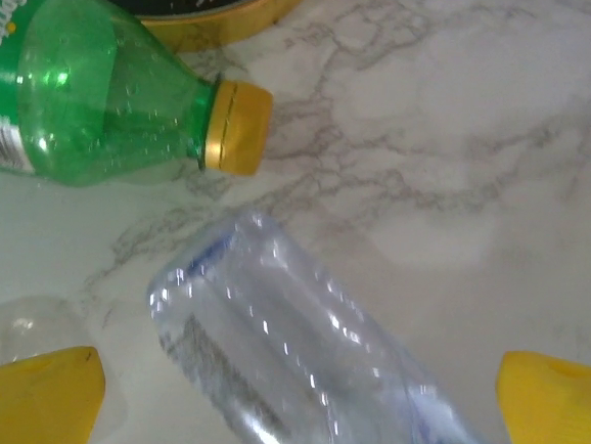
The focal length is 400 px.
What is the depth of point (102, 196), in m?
0.15
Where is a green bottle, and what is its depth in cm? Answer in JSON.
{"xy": [81, 99], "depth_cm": 10.7}
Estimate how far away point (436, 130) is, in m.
0.17
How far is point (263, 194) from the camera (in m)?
0.16
